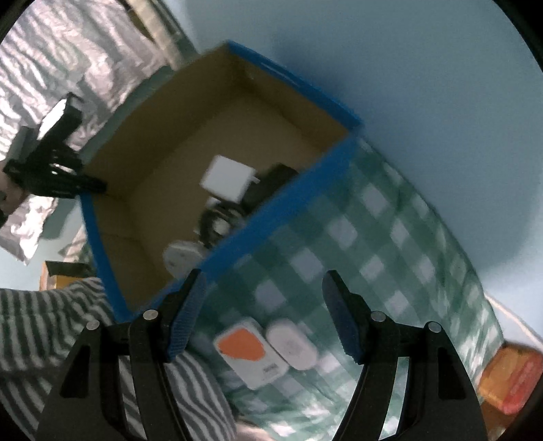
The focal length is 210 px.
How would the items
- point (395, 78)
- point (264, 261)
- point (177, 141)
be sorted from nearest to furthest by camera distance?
point (395, 78) → point (264, 261) → point (177, 141)

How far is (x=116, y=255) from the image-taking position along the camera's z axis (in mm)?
227

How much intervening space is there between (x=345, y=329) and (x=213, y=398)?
9.74 inches

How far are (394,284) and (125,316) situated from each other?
331 millimetres

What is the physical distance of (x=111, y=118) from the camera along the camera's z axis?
1.513 ft

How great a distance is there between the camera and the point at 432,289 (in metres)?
0.220

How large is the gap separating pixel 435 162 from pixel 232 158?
0.896ft

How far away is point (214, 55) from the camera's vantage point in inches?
8.88

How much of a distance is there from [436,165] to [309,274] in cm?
20.8

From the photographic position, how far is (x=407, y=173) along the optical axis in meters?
0.245

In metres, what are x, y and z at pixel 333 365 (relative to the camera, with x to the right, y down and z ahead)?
(0.084, 0.192, 0.225)

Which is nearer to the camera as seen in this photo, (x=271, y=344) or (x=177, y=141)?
(x=271, y=344)

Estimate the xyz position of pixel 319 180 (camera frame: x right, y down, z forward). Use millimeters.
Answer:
(48, -40, 206)

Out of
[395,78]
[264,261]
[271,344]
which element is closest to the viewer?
[395,78]

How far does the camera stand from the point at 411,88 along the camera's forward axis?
5.61 inches

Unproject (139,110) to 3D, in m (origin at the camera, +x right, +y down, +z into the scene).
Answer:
(-0.181, -0.154, 0.223)

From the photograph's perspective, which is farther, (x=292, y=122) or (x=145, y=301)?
(x=292, y=122)

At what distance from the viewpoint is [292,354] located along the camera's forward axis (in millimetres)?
214

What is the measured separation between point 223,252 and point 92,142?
0.602m

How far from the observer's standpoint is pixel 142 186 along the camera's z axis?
0.317 metres

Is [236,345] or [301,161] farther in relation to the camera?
[301,161]

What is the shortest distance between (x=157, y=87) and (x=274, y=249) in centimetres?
27.4

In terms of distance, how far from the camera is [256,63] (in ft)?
0.712
